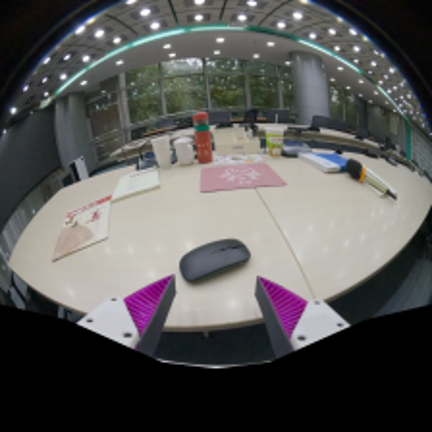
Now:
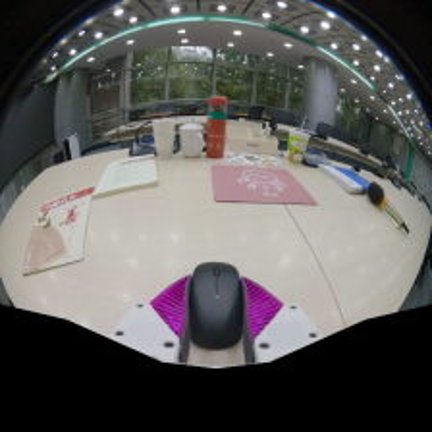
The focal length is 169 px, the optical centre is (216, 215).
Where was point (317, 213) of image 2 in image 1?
[284, 190]
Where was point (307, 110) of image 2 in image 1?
[301, 106]
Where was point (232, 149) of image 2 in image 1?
[220, 153]
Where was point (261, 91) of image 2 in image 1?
[256, 93]
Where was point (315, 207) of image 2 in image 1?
[284, 187]
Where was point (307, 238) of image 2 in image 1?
[269, 207]
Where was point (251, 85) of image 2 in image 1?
[244, 89]
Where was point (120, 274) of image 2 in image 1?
[134, 241]
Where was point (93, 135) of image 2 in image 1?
[98, 157]
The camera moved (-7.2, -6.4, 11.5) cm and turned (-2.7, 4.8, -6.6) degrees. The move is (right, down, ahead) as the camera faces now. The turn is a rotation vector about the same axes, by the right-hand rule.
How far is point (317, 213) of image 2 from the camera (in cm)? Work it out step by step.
Match in image 1: (284, 190)
Lens distortion: too large to triangulate
Estimated depth: about 33.9 cm
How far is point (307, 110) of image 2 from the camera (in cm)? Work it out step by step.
Match in image 1: (301, 106)
Lens distortion: too large to triangulate
Estimated depth: about 318.7 cm
